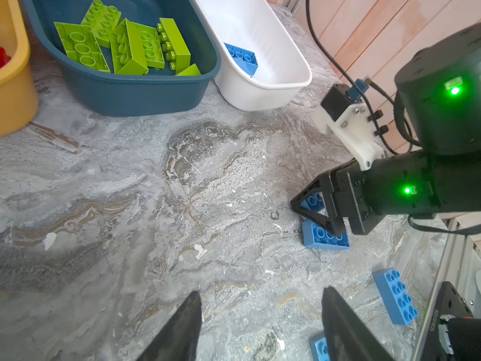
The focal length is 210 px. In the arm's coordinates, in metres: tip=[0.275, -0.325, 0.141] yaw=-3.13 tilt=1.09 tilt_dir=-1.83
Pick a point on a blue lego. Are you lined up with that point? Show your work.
Blue lego: pixel (396, 297)
Where the gripper would land if it went straight down: (201, 308)
Offset right in the picture: about 0.265 m
Offset up in the picture: about 0.014 m
Picture right, in the arm's axes = (cos(yaw), sin(yaw)) = (cos(-3.13), sin(-3.13)) = (-1.000, -0.012)
Picture up, in the arm's axes = (-sin(yaw), cos(yaw)) = (0.012, -1.000)
Move = offset right * picture right + offset up * picture up = 0.265 * (-1.000, -0.012) + 0.014 * (0.012, -1.000) = (-0.265, -0.017) m
Goal = tip + move = (0.275, -0.325) + (-0.265, -0.017) = (0.010, -0.342) m
Length of the move = sqrt((-0.265)^2 + (-0.017)^2) = 0.266 m
Lined up (within 0.02 m)? 0.266 >= 0.02, so no
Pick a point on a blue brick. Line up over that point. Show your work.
Blue brick: pixel (318, 238)
Where the gripper would land if it went straight down: (201, 308)
Offset right in the picture: about 0.139 m
Offset up in the picture: about 0.075 m
Picture right, in the arm's axes = (cos(yaw), sin(yaw)) = (cos(-3.13), sin(-3.13)) = (-1.000, -0.012)
Picture up, in the arm's axes = (-sin(yaw), cos(yaw)) = (0.012, -1.000)
Move = offset right * picture right + offset up * picture up = 0.139 * (-1.000, -0.012) + 0.075 * (0.012, -1.000) = (-0.138, -0.077) m
Goal = tip + move = (0.275, -0.325) + (-0.138, -0.077) = (0.137, -0.402) m
Length of the move = sqrt((-0.138)^2 + (-0.077)^2) = 0.158 m
Lined up to begin with (within 0.02 m)? 0.158 >= 0.02, so no
